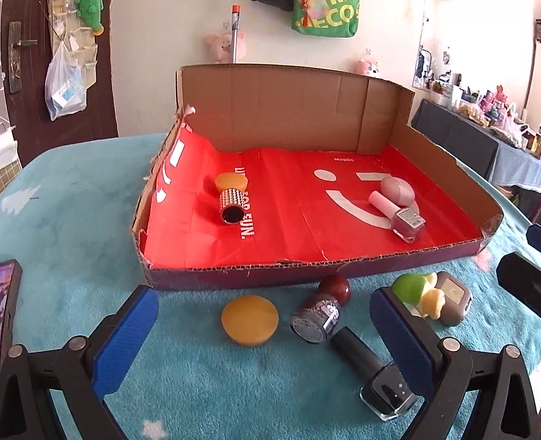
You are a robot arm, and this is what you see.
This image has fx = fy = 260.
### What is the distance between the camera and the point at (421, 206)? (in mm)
That's 312 millimeters.

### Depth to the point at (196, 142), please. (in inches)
It's 13.2 inches away.

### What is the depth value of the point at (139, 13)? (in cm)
The point at (139, 13) sits about 87.7 centimeters away.

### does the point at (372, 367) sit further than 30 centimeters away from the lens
No.

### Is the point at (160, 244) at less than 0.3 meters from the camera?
Yes.

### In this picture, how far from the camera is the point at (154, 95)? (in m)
Roughly 1.188 meters from the viewpoint.

